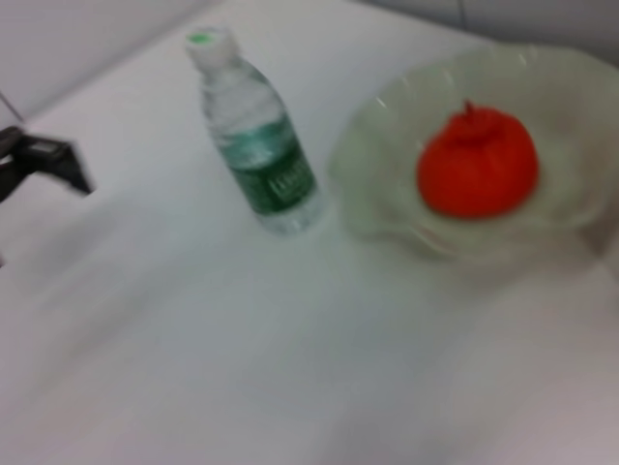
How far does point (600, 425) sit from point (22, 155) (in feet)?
1.39

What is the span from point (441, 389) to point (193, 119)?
1.454ft

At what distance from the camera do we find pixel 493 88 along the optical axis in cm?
49.1

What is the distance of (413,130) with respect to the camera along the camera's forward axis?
503 millimetres

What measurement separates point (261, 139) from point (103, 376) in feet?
0.72

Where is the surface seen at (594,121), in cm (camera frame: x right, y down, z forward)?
(20.7, -8.4, 44.0)

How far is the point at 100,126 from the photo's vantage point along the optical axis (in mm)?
733

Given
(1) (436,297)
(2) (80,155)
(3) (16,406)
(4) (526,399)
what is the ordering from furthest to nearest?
(2) (80,155) > (3) (16,406) > (1) (436,297) > (4) (526,399)

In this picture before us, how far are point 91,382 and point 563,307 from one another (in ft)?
1.14

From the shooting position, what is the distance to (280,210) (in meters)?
0.47

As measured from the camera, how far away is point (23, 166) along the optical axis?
44.8cm

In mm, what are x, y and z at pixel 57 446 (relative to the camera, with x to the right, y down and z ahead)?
(-187, 154, 429)

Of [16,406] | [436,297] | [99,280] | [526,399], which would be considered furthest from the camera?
[99,280]

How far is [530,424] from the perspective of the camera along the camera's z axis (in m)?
0.33

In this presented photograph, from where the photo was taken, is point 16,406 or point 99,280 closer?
point 16,406

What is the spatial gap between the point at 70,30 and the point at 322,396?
2.094ft

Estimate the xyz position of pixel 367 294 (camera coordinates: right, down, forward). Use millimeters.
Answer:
(38, 44, 430)

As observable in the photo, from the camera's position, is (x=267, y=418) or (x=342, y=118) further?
(x=342, y=118)

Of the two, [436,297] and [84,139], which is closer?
[436,297]

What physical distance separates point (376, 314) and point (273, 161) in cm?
13.6

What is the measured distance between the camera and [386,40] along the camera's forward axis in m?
0.66

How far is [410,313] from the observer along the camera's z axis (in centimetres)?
40.7

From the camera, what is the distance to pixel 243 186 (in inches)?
18.23
